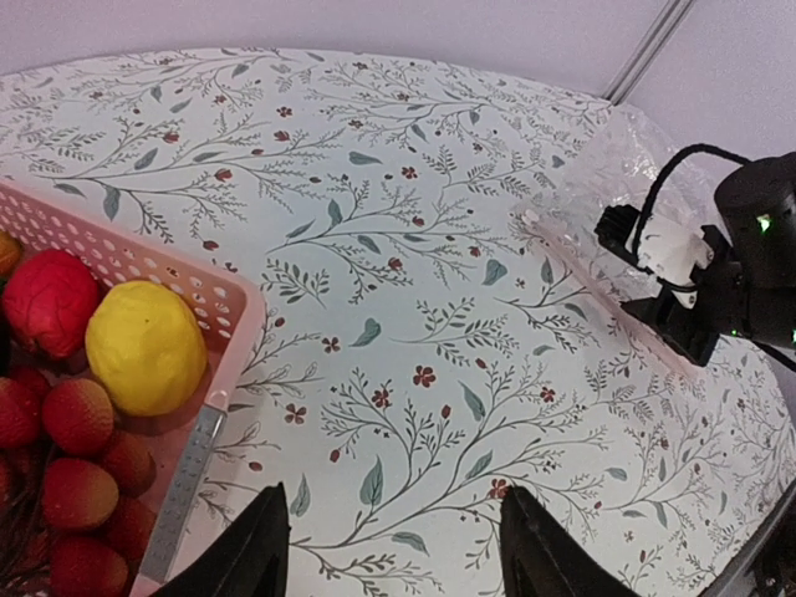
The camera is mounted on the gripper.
TCP approach distance the pink basket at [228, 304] (m) = 0.13
the pink basket side relative to gripper (left/right) = left
